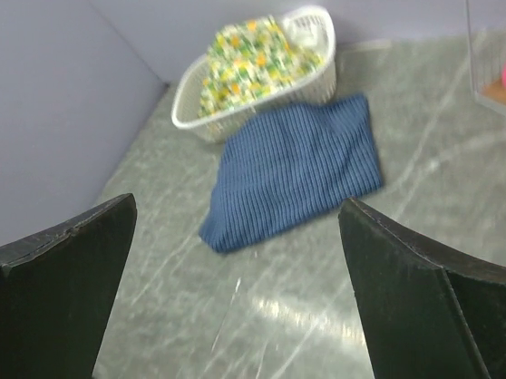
> Work out how far the blue cloth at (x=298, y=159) is from the camera's viewpoint.
Approximately 56.2 cm
> How far left or right of the fingertips is the blue cloth?
Right: 8.2 cm
